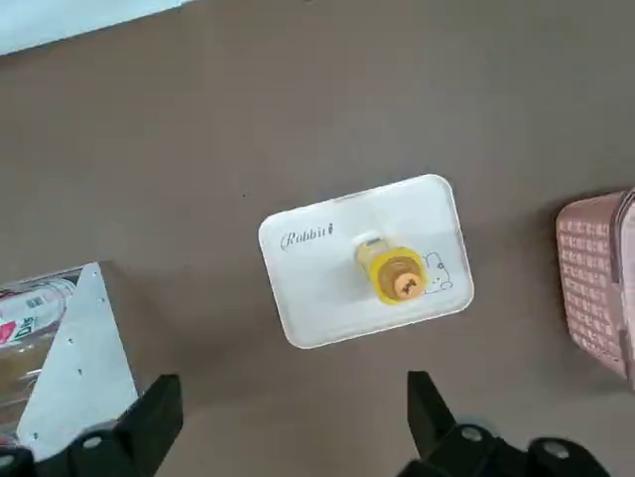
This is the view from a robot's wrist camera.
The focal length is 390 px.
(1) lateral delta fingertips to the slim yellow bottle at [395, 270]
[a] 0.09 m to the left [b] 0.09 m to the right
Solution: [b]
(2) Determine if the end effector, advanced 0.4 m along its pointing direction, would still be short of the slim yellow bottle at [395, 270].
[a] Yes [b] No
Solution: [b]
